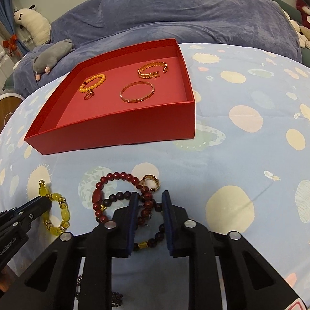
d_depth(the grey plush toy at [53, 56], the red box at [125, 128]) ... 61 cm
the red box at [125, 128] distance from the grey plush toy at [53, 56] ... 122 cm
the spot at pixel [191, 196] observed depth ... 13 cm
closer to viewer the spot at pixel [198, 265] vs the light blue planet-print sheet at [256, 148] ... the spot at pixel [198, 265]
